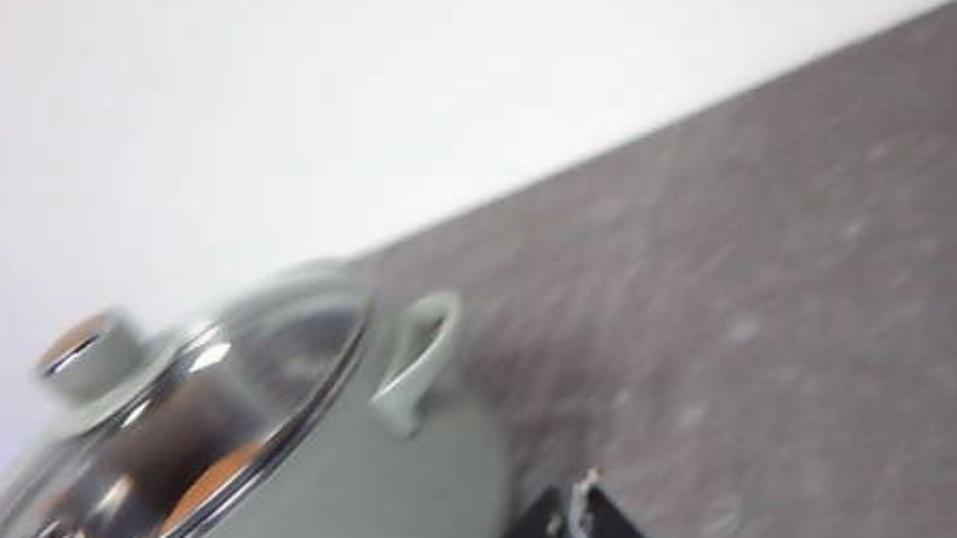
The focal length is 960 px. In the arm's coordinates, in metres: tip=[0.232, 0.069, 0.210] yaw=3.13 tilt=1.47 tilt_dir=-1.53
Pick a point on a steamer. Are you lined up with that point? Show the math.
Steamer: pixel (277, 524)
Going straight down, the gripper lands: below the picture
Gap right in the picture ~ -0.167 m
Gap up in the picture ~ 0.181 m
Picture right, in the arm's axes = (cos(yaw), sin(yaw)) = (cos(3.13), sin(3.13)) = (-1.000, 0.012)
Picture up, in the arm's axes = (-sin(yaw), cos(yaw)) = (-0.012, -1.000)
Move = gap right * picture right + gap up * picture up = -0.167 * (-1.000, 0.012) + 0.181 * (-0.012, -1.000) = (0.165, -0.183) m
Target = tip + move = (0.232, 0.069) + (0.165, -0.183) = (0.397, -0.114) m
Length of the move = sqrt(0.165**2 + (-0.183)**2) = 0.246 m
Lined up (within 0.02 m)? 0.246 >= 0.02, so no
